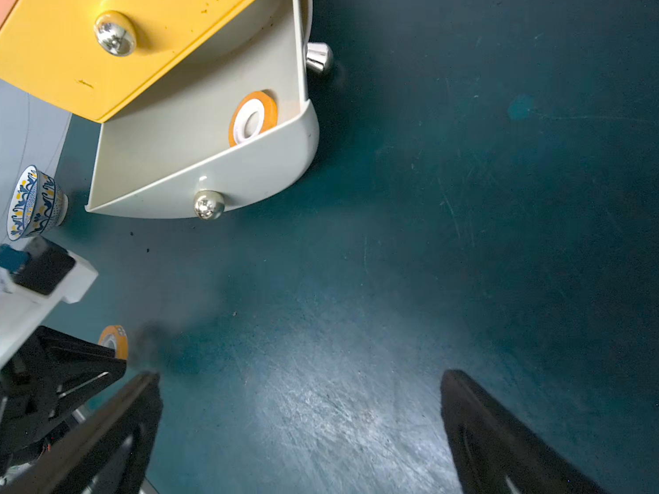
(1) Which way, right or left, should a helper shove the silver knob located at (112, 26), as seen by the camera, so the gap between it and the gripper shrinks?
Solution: Right.
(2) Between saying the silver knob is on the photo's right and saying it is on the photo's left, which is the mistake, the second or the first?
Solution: The first.
